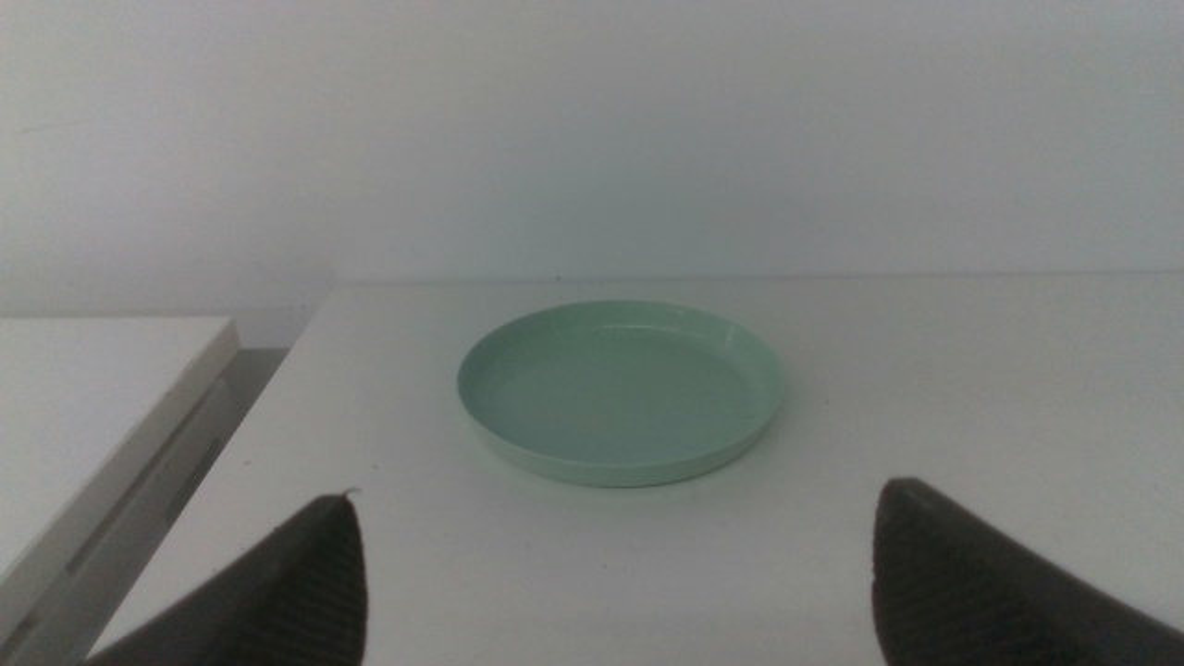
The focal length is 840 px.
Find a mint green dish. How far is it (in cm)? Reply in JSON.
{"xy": [622, 389], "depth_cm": 48.4}
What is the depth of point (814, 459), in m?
0.425
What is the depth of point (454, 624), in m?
0.334
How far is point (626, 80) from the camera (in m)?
0.567
